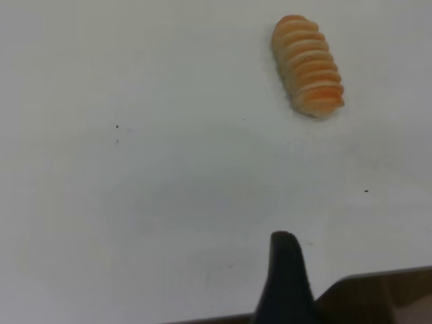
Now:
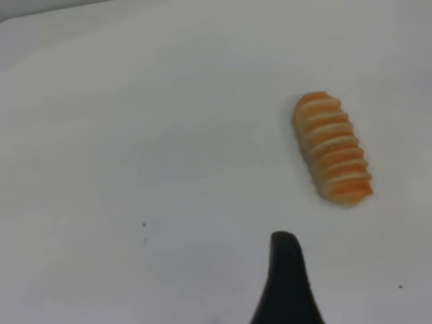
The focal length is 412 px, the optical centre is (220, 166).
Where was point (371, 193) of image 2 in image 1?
[342, 104]
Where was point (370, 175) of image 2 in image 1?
[342, 87]
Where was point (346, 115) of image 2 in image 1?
[323, 35]
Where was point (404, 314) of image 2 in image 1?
[367, 207]
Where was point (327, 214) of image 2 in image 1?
[299, 124]
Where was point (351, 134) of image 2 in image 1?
[326, 51]
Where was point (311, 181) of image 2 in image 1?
[286, 96]
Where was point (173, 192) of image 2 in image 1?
[152, 98]
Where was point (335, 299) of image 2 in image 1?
[302, 192]
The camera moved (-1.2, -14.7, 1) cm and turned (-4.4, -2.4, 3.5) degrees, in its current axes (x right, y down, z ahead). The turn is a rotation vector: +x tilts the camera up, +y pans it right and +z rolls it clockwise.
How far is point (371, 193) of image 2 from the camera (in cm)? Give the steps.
In image 1: (342, 104)
Lens distortion: small
Corrected for the turn = (342, 104) rotated by (4.4, 2.4, -3.5) degrees = (358, 62)
Shift in y = 62 − 193 = -131 px
Pixels from centre = 62 − 166 = -104 px
Depth = (focal length × move down − pixels from centre × move ahead) / shift = (412 × (-14.7) − (-104) × 1) / (-131) = (-6056.4 − (-104)) / (-131) = -5952.4 / (-131) = 45.4 cm
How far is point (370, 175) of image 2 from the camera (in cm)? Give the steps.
In image 1: (342, 87)
Lens distortion: small
Corrected for the turn = (342, 87) rotated by (4.4, 2.4, -3.5) degrees = (357, 44)
Shift in y = 44 − 175 = -131 px
Pixels from centre = 44 − 166 = -122 px
Depth = (focal length × move down − pixels from centre × move ahead) / shift = (412 × (-14.7) − (-122) × 1) / (-131) = (-6056.4 − (-122)) / (-131) = -5934.4 / (-131) = 45.3 cm
